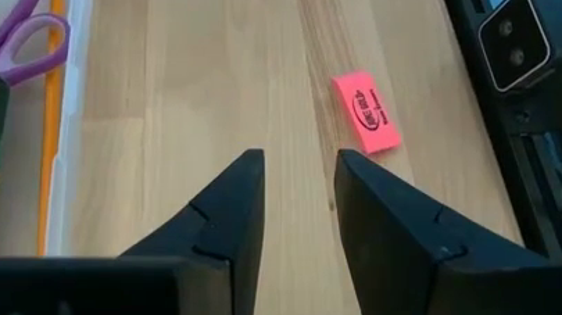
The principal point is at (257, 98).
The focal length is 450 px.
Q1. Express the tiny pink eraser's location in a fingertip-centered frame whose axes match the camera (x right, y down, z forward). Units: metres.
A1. [0.045, -0.024, 0.140]

